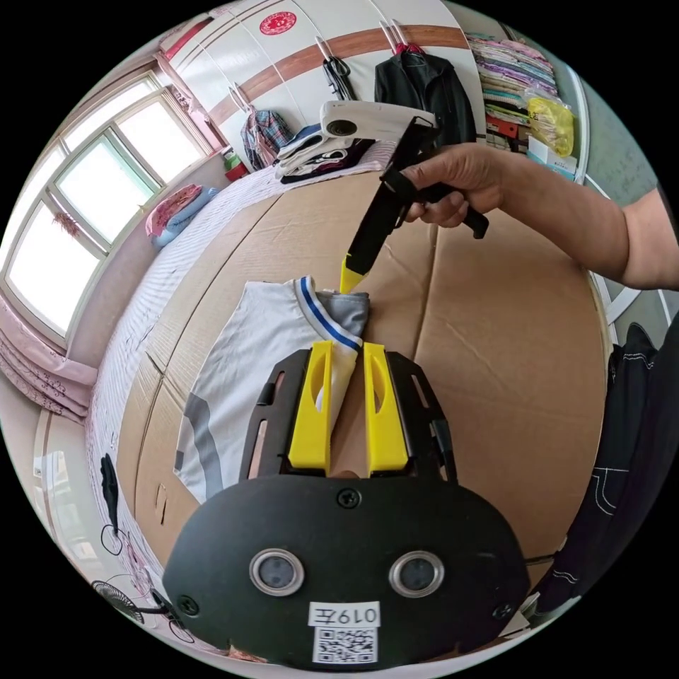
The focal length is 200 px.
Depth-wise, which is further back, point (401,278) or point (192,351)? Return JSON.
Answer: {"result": "point (192,351)"}
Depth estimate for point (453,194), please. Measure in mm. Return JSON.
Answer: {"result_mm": 141}
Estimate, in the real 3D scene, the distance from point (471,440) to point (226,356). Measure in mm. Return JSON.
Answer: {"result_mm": 309}
